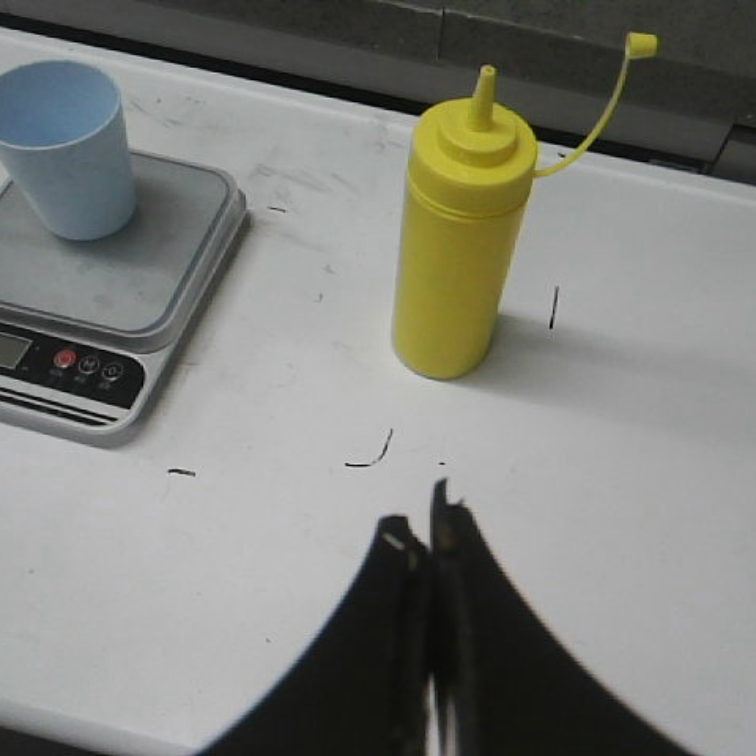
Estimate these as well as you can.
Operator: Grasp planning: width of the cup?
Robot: 0.068 m
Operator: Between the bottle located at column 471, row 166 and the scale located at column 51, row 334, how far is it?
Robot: 0.269 m
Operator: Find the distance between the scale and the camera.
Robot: 0.456 m
